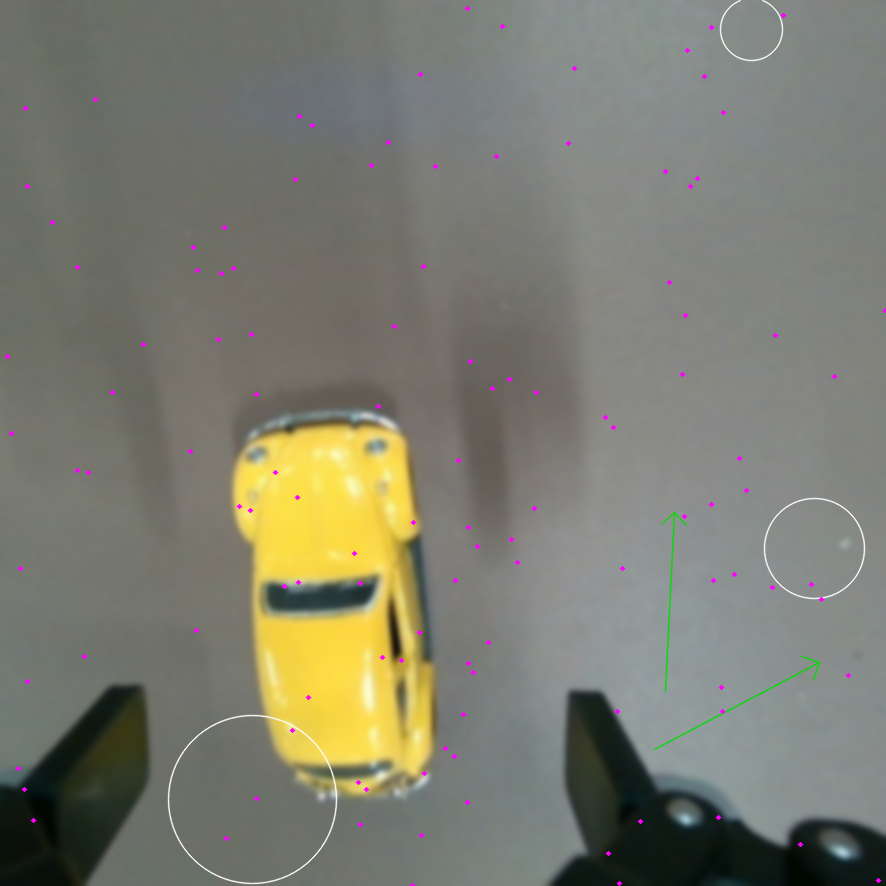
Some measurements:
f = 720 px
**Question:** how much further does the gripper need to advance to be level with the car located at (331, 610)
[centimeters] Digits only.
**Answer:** 1.3

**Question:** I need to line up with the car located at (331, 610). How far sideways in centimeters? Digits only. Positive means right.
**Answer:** -0.8

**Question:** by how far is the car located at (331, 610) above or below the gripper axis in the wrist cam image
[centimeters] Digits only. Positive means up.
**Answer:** +1.8

